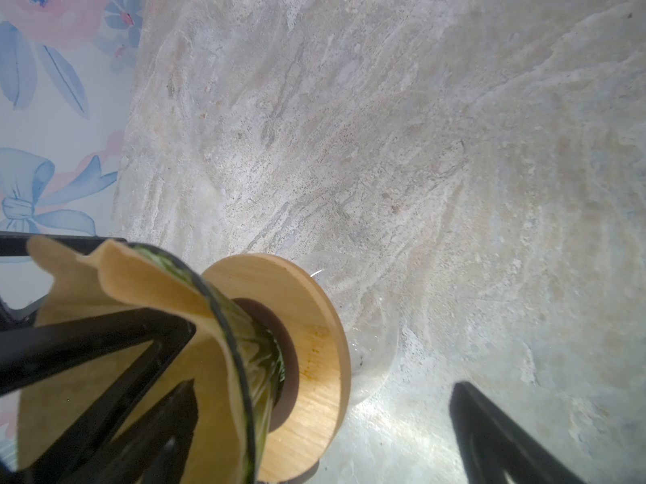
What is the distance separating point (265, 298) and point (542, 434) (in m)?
0.203

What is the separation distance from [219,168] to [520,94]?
28.2cm

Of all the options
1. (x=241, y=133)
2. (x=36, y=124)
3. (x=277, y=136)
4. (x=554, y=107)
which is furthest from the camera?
(x=36, y=124)

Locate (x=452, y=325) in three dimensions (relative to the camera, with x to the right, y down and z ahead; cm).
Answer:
(9.7, 5.9, 20.3)

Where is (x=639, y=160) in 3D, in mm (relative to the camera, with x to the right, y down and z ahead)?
(188, -46, 161)

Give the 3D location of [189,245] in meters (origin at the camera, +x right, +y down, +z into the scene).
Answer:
(-0.160, 0.003, 0.326)

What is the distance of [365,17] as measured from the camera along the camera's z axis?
23.5 cm

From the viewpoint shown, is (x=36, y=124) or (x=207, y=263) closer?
(x=207, y=263)

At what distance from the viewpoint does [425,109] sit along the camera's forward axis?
8.38 inches

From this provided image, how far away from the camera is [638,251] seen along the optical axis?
0.160m

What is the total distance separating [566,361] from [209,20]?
0.451 meters

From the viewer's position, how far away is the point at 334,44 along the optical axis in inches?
9.76

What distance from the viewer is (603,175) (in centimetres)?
16.7

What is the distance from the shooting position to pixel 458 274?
0.201 meters

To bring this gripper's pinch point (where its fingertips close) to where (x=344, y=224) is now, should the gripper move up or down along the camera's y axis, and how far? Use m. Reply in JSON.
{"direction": "up", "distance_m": 0.065}

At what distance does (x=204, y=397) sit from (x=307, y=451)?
58mm

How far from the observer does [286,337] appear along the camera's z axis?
0.121m

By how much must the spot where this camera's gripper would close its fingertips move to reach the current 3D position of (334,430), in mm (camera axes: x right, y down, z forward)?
(5, 23, 18)

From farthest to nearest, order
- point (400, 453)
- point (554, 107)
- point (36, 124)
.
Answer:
point (36, 124) → point (400, 453) → point (554, 107)

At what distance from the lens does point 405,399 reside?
0.216 metres

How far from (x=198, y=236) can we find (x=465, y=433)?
30.8 centimetres

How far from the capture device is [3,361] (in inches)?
2.66

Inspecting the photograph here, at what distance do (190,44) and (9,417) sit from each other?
0.575 metres

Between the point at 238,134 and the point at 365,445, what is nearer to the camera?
the point at 365,445

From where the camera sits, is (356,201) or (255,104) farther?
(255,104)

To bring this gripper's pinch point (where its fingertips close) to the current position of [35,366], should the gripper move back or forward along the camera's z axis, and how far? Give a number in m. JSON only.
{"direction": "back", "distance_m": 0.021}

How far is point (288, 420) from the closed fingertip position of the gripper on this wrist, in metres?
0.038
